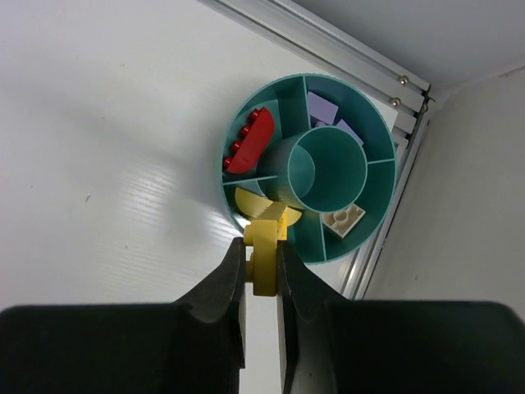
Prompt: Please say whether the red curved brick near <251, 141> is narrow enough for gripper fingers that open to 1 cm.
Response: No

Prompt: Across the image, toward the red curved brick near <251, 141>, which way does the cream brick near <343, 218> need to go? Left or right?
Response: Left

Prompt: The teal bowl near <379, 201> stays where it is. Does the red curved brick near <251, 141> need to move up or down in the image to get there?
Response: Down

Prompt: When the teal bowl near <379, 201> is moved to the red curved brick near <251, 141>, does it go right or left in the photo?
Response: Left

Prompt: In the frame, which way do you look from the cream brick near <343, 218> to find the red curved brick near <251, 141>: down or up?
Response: Up

